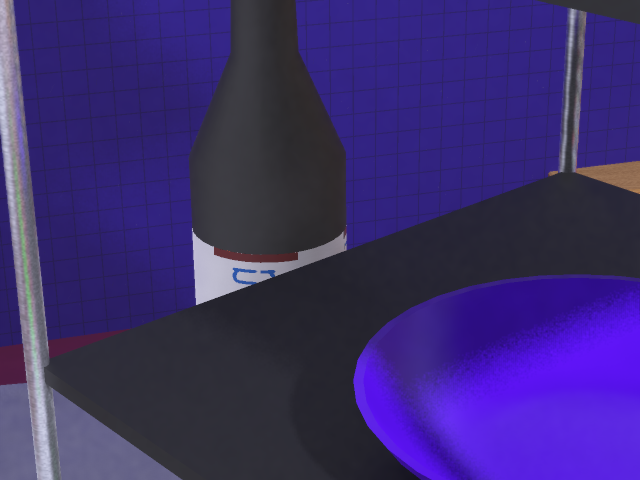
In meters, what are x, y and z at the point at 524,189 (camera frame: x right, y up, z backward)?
(0.094, 0.023, -0.646)

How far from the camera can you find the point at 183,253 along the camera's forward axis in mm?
2983

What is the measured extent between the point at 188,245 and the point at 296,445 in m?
2.55

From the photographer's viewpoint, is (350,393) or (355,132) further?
(355,132)

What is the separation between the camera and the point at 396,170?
3053 mm

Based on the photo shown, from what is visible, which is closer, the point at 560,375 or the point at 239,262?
the point at 560,375

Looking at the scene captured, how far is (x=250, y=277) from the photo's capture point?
2.186ft

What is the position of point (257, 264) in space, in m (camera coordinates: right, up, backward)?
(-0.029, -0.012, -0.663)

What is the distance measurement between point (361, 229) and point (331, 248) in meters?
2.41

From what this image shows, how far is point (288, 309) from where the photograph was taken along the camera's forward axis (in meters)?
0.54

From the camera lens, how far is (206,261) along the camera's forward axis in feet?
2.22

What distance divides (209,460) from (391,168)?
8.614 ft

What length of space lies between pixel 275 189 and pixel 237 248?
3.6 cm

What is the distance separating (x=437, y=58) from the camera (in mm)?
2979

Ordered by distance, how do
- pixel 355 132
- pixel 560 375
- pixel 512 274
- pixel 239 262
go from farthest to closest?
pixel 355 132, pixel 239 262, pixel 512 274, pixel 560 375

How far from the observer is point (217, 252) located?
26.35 inches

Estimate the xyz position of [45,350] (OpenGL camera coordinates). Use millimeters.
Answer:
(-96, -39, -494)

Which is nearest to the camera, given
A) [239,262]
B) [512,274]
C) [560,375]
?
[560,375]

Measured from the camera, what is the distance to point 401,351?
17.88 inches

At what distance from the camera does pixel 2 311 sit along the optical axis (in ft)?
9.57

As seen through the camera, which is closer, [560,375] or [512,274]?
[560,375]

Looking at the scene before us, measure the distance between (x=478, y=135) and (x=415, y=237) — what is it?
251.0 cm

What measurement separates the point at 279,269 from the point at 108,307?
92.91 inches
